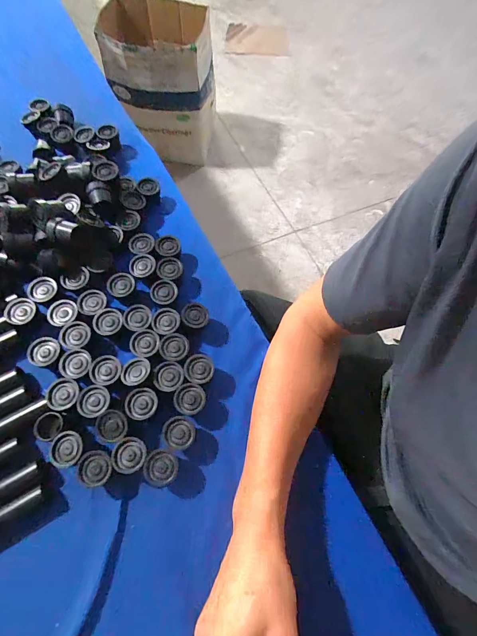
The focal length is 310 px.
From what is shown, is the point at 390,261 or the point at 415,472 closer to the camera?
the point at 390,261

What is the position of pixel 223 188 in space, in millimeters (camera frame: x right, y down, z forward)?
(-68, -587, 1420)

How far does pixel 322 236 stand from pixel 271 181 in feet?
1.171

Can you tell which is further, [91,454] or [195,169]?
[195,169]

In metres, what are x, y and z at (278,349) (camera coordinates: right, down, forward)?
(0.045, 0.035, 0.352)

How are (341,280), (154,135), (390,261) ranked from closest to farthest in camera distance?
(390,261) < (341,280) < (154,135)

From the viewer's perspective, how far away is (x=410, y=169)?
1.521m

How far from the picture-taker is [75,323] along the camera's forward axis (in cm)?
38.7

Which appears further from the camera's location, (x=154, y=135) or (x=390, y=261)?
(x=154, y=135)

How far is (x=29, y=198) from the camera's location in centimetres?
43.6

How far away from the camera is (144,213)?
18.36 inches

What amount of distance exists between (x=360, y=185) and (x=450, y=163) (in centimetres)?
143.4

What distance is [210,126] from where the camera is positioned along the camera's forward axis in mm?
1331

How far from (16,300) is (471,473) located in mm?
516

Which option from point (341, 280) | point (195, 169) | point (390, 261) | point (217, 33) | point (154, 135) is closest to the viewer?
point (390, 261)

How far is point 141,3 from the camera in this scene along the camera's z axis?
3.562ft

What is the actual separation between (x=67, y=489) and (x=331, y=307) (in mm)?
343

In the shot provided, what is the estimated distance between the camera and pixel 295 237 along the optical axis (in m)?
1.333

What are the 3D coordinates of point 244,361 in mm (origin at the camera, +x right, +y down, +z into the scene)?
(8, 57, 410)

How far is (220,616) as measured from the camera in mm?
239

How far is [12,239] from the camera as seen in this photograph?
0.399 m

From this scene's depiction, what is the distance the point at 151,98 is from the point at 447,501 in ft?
4.569

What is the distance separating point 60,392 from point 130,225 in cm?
24.4
